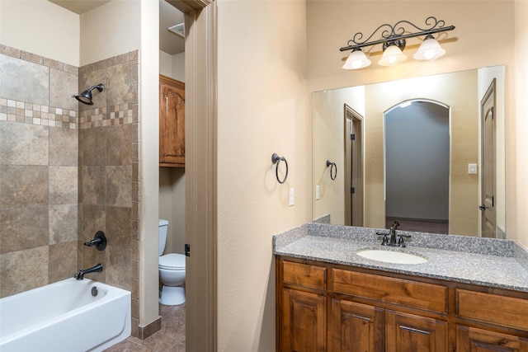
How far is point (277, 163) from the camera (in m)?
1.778
